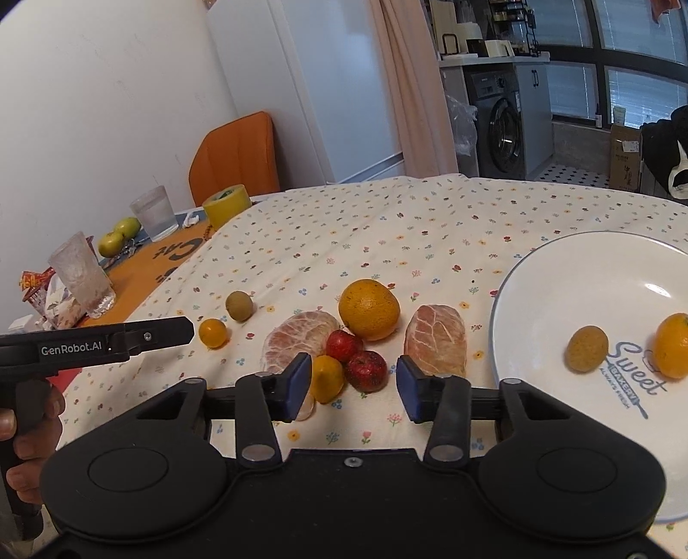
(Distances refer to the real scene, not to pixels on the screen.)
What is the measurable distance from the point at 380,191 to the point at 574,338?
346mm

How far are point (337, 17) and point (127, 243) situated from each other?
35.76 inches

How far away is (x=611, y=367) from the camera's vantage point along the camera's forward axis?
0.143 meters

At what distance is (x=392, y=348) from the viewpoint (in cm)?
21.4

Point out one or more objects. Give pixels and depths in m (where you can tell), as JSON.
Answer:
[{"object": "orange citrus", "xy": [673, 344]}, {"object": "tabletop", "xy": [430, 224], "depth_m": 0.337}, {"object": "white plate", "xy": [559, 275], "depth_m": 0.187}, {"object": "brownish fruit", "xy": [587, 347], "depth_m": 0.141}, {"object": "yellow tape roll", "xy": [226, 206], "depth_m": 0.479}, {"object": "small yellow-orange fruit", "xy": [326, 379], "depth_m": 0.188}]

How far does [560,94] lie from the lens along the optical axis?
1.822m

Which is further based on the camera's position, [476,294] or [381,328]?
[476,294]

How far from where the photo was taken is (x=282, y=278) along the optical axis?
322mm

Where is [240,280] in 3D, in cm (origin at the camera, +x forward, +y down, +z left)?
(33.7, -0.4, 12.4)

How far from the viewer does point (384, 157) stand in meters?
1.075

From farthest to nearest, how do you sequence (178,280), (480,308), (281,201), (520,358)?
(281,201), (178,280), (480,308), (520,358)

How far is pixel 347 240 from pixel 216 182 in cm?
102.4

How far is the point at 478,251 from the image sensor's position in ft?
0.896

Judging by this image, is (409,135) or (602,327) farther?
(409,135)

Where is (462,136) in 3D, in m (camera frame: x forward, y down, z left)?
(1.270, -0.659, -0.488)

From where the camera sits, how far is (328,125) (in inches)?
35.20

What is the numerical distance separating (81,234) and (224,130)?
2.947 ft

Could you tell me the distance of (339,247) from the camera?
326 millimetres
